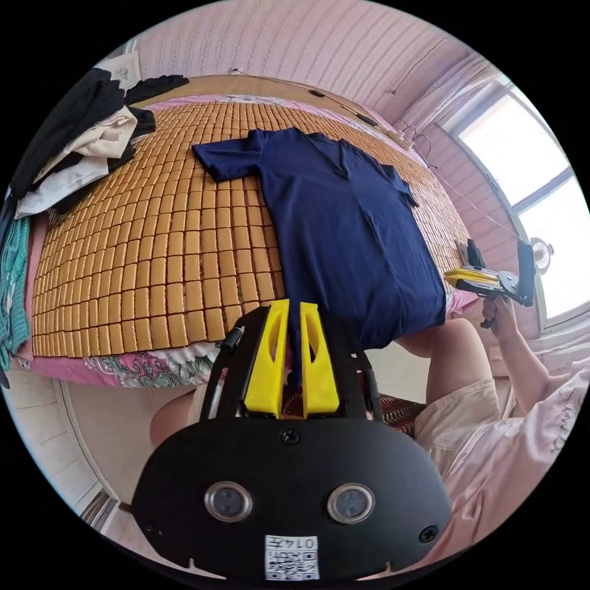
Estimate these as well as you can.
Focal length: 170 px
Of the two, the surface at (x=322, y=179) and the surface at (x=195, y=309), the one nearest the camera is the surface at (x=195, y=309).
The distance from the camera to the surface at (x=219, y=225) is 247 mm.
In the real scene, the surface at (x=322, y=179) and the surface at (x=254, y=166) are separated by 166 mm, point to point.
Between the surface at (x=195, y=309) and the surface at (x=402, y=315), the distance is 390 mm.
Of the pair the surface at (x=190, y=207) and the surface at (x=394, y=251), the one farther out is the surface at (x=394, y=251).
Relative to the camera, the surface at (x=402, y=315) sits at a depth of 340 mm.
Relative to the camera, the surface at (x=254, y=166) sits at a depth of 288 mm.
